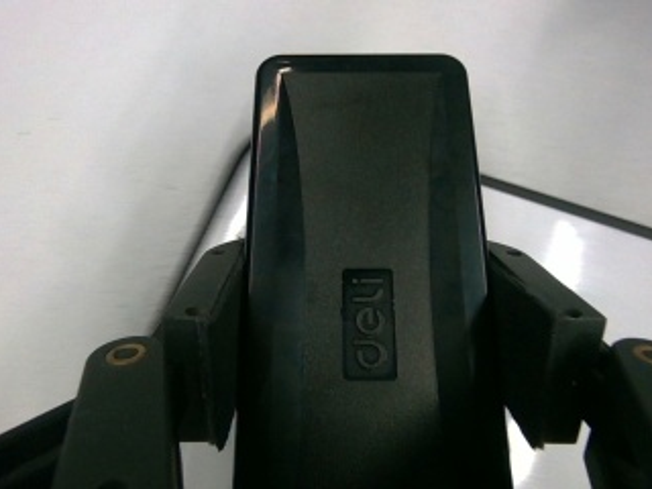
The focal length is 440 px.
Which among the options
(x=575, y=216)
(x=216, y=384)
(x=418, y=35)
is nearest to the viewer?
(x=216, y=384)

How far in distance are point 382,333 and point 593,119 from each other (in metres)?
0.103

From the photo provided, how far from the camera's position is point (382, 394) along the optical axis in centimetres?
7.4

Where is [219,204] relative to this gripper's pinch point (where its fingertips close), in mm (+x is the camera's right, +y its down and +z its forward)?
(-39, -19, 12)

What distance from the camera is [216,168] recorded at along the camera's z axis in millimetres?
133

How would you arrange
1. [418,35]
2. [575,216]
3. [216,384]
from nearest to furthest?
[216,384], [575,216], [418,35]

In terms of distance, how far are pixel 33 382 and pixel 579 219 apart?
154 mm

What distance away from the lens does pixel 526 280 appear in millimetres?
74

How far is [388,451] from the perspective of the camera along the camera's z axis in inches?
2.79

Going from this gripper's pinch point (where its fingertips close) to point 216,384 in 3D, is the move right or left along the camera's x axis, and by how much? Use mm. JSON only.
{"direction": "left", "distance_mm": 25}

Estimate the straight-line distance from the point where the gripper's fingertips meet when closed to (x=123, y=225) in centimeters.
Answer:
7.2

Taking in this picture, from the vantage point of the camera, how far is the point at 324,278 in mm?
79

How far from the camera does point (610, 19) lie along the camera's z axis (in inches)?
5.53

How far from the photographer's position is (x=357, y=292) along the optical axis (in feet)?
0.258

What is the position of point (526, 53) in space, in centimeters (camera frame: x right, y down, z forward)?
(6.3, -6.0, 13.9)

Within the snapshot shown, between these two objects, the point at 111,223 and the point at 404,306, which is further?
the point at 111,223

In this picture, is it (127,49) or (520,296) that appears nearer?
(520,296)

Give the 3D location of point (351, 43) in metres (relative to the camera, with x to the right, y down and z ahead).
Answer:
(0.008, -0.065, 0.143)

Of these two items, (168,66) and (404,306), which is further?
(168,66)

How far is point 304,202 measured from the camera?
83mm

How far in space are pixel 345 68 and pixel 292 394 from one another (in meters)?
0.065

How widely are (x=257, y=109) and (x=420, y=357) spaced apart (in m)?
0.057

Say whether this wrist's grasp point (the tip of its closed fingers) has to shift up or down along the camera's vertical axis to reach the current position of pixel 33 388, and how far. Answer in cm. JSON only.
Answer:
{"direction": "down", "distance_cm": 3.1}

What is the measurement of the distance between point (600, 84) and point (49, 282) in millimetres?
174

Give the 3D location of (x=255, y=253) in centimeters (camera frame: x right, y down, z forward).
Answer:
(-1.3, 0.2, 8.0)

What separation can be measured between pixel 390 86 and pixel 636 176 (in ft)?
0.275

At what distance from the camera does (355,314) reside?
3.05 inches
